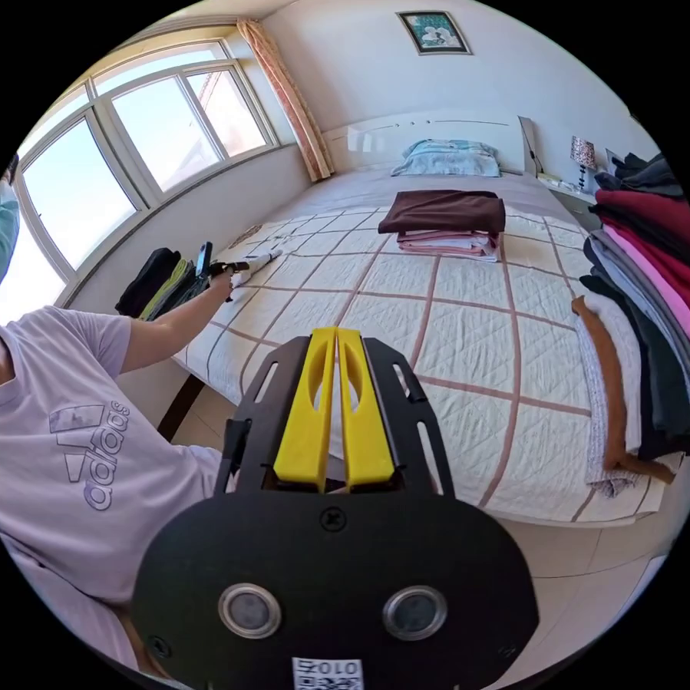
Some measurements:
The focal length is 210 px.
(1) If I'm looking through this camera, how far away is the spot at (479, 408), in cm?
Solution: ~28.8 cm
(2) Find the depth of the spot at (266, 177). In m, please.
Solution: ~1.413 m
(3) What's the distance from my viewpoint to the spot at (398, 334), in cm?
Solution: ~41.8 cm
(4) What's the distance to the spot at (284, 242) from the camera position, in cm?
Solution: ~93.9 cm
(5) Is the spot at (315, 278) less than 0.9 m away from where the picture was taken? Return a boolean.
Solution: true
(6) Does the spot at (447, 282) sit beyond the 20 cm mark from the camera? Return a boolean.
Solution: true
